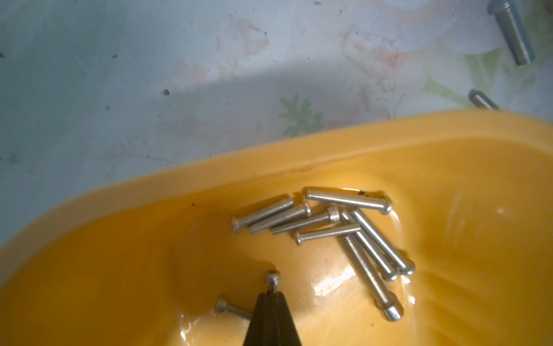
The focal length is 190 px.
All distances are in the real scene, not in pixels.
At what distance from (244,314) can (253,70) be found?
0.388ft

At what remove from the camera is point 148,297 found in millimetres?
91

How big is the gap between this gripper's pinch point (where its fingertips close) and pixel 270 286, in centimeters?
0.6

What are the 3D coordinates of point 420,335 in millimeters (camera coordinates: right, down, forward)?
(82, 76, 105)

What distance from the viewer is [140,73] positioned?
0.315 ft

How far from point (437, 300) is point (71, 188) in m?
0.19

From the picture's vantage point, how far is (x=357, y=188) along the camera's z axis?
0.10 metres

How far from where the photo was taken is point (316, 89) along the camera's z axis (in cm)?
10.0

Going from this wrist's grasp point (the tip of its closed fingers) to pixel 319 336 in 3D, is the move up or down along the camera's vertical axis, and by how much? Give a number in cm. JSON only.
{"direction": "down", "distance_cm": 2.6}

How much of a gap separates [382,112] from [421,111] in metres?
0.02

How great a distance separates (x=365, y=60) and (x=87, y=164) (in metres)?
0.15

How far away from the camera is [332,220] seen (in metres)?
0.10

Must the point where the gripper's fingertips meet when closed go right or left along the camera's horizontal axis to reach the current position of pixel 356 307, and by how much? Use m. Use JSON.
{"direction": "right", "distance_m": 0.047}

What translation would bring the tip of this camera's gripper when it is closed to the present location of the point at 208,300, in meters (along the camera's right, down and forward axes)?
(-0.033, 0.006, 0.007)

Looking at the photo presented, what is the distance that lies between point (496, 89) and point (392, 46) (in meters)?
0.06

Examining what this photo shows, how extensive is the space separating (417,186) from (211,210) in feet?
0.32

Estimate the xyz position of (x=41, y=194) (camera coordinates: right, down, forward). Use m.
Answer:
(-0.117, 0.004, 0.099)

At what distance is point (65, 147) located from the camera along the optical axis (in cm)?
9.7

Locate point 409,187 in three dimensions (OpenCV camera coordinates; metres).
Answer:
(0.066, 0.001, 0.091)

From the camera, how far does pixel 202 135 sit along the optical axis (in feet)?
0.33

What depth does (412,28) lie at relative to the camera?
0.327 ft

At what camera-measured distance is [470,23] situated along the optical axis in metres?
0.10
